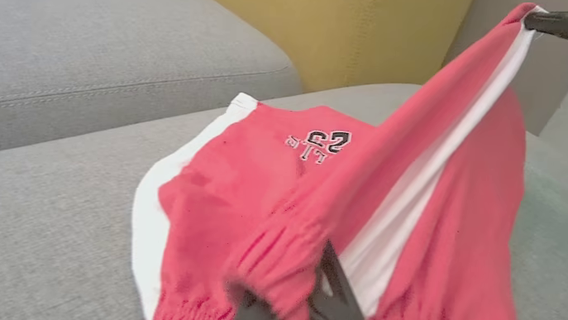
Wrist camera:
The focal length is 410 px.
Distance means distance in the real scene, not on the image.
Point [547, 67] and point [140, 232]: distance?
roughly 85.1 cm
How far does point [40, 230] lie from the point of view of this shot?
roughly 20.3 cm
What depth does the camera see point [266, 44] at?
roughly 63.1 cm
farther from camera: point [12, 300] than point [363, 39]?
no
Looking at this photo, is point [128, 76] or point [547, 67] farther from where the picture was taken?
point [547, 67]
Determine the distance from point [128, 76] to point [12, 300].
roughly 33.5 cm
